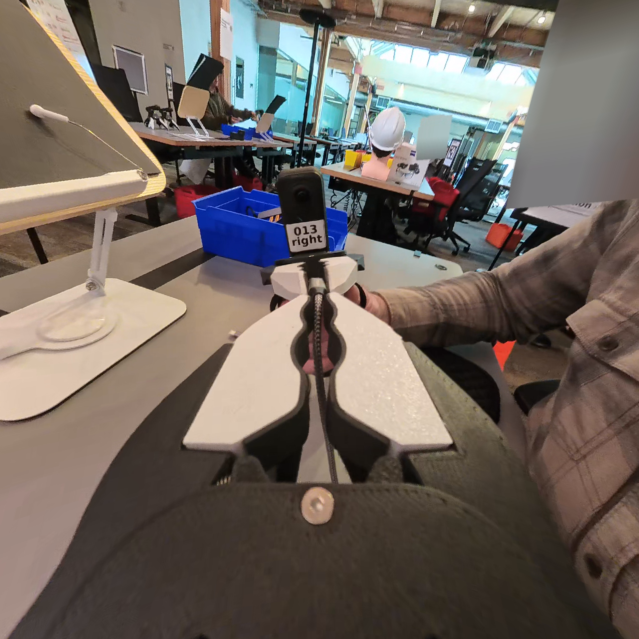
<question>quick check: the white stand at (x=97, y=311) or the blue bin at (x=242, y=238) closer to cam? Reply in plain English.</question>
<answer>Between the white stand at (x=97, y=311) and the blue bin at (x=242, y=238), the lens is nearest to the white stand.</answer>
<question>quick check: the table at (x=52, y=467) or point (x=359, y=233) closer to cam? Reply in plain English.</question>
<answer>Between the table at (x=52, y=467) and point (x=359, y=233), the lens is nearest to the table at (x=52, y=467).</answer>
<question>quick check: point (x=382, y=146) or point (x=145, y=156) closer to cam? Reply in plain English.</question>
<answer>Between point (x=382, y=146) and point (x=145, y=156), the lens is nearest to point (x=145, y=156).</answer>
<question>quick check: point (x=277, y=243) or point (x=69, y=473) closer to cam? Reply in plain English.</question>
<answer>Between point (x=277, y=243) and point (x=69, y=473), the lens is nearest to point (x=69, y=473).</answer>
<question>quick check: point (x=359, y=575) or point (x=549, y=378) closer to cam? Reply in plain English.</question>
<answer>Between point (x=359, y=575) and point (x=549, y=378), the lens is nearest to point (x=359, y=575).</answer>
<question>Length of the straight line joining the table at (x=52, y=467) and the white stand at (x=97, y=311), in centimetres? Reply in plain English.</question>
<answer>The estimated distance from the white stand at (x=97, y=311) to the table at (x=52, y=467) is 20.3cm.</answer>
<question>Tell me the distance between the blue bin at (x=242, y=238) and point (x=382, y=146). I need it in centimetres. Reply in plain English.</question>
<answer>A string stretched from the blue bin at (x=242, y=238) to point (x=382, y=146) would measure 152.0cm.</answer>
